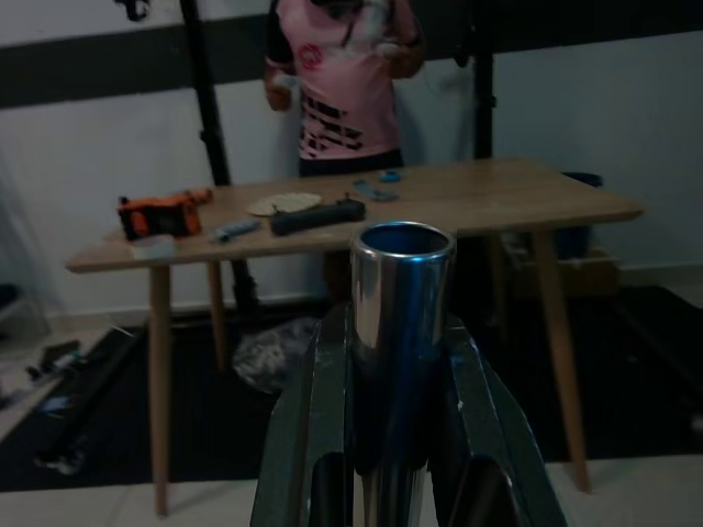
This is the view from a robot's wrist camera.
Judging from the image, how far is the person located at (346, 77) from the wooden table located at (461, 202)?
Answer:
54.0 cm.
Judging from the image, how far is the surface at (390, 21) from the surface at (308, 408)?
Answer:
135.6 cm.
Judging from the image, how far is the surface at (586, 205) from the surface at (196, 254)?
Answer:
74.5 cm.
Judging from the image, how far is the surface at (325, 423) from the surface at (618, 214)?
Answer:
88.7 cm.
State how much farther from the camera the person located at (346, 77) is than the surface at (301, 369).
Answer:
114.9 cm.
